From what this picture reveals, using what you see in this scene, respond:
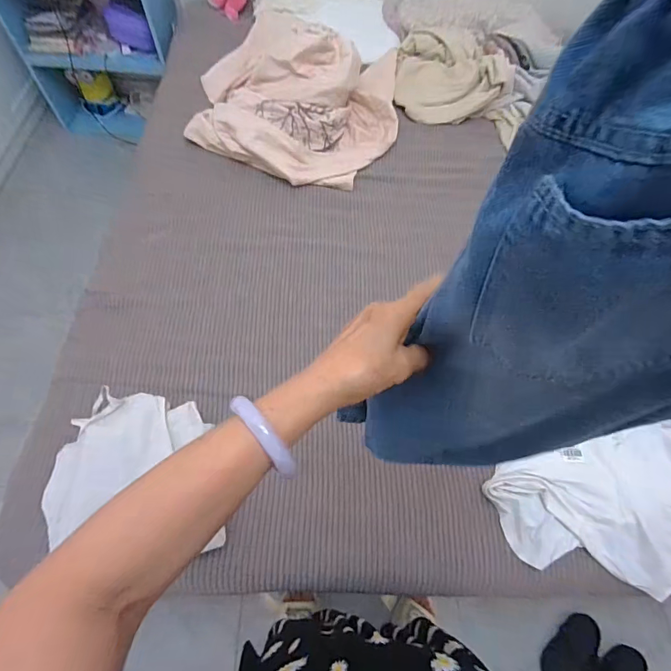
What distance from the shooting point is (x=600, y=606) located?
117.9 cm

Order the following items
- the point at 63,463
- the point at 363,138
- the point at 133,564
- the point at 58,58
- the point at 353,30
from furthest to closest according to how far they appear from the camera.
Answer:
the point at 58,58, the point at 353,30, the point at 363,138, the point at 63,463, the point at 133,564

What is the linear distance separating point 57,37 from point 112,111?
1.006ft

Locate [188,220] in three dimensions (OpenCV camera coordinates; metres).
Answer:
(-0.382, -0.297, 1.041)

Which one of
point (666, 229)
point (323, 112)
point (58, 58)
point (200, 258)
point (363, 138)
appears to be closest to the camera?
point (666, 229)

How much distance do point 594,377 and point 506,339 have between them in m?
0.070

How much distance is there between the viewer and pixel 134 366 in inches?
35.05

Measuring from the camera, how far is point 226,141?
116.0cm

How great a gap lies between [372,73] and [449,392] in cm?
139.1

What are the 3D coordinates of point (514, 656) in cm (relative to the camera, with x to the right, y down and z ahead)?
(47.6, 85.4, 103.0)

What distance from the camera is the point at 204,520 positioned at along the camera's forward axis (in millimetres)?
256

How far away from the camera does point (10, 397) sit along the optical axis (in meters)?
1.514

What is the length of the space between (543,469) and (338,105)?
1088mm

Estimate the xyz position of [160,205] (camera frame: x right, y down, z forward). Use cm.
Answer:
(-46.0, -34.1, 105.3)

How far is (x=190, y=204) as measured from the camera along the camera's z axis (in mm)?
1081

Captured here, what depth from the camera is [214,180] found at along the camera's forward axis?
1.136 meters

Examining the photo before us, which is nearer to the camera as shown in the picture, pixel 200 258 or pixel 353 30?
pixel 200 258

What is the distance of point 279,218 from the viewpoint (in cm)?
111.9

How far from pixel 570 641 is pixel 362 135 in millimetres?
1580

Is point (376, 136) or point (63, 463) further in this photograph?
point (376, 136)

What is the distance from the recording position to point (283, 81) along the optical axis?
111.6 cm

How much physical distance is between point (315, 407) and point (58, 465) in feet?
2.132

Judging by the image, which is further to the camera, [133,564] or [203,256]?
[203,256]
